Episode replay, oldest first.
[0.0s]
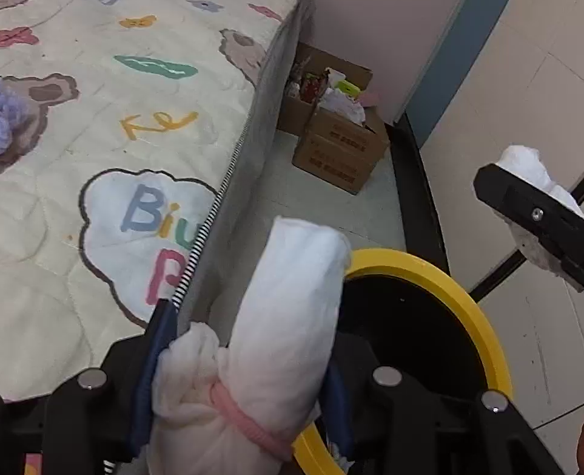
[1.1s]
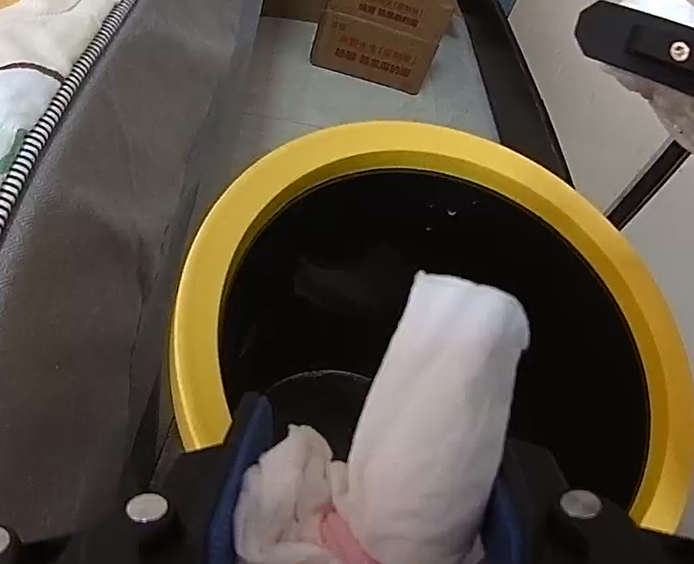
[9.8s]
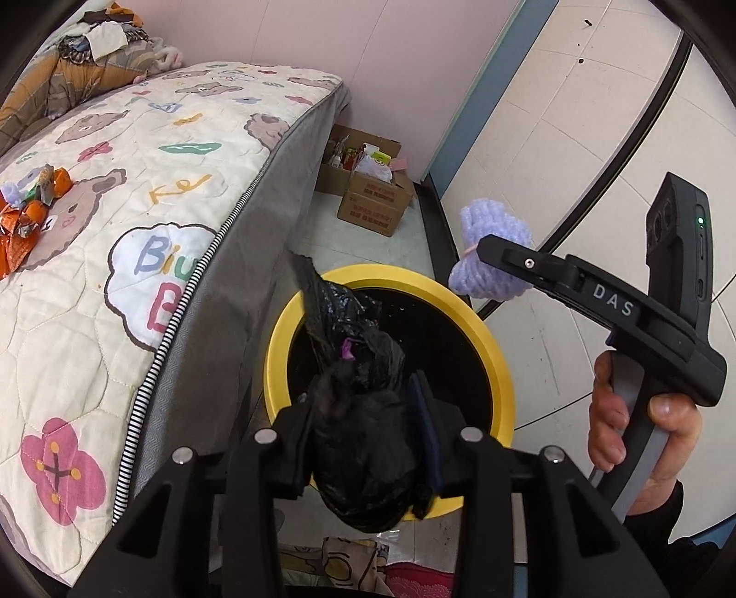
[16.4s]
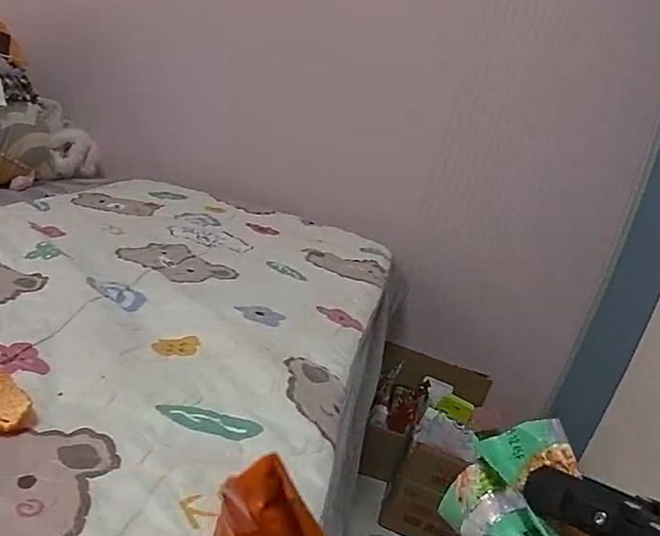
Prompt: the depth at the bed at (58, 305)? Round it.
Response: About 0.73 meters.

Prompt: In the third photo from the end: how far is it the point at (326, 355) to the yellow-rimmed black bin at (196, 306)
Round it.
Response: About 0.27 meters.

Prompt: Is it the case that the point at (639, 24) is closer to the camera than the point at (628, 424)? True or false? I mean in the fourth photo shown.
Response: False.

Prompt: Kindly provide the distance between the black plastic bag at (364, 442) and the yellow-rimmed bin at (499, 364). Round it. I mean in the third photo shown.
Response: About 0.30 meters.

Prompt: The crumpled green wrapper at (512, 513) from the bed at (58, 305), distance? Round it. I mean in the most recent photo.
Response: About 0.68 meters.

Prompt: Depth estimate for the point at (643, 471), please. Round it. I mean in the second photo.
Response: About 0.24 meters.

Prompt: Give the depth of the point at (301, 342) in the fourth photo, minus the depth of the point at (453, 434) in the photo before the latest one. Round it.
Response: 0.75 meters.

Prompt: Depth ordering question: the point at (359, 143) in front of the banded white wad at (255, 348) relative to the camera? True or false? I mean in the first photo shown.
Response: False.

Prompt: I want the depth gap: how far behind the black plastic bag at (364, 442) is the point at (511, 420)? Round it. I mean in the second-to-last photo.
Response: About 0.21 meters.

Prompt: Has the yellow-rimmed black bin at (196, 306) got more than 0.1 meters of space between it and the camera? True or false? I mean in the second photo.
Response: True.

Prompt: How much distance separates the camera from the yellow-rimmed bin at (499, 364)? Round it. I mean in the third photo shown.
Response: About 0.32 meters.

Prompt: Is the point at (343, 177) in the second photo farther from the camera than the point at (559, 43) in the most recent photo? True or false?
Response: False.

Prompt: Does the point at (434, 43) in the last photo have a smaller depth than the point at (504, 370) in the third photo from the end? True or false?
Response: False.

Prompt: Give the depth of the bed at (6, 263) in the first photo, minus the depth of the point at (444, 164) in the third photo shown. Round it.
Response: -1.19 meters.

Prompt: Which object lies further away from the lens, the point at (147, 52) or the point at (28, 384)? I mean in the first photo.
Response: The point at (147, 52).

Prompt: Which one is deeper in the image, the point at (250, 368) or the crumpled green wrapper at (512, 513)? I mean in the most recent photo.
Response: The point at (250, 368).

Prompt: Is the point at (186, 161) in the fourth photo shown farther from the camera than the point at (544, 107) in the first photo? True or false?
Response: True.

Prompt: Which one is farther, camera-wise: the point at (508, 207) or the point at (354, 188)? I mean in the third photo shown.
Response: The point at (354, 188).

